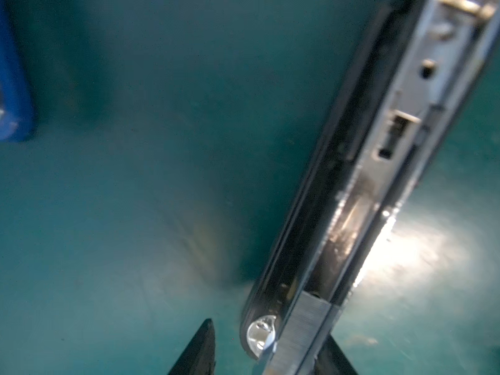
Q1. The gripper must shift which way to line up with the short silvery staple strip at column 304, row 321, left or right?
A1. Right.

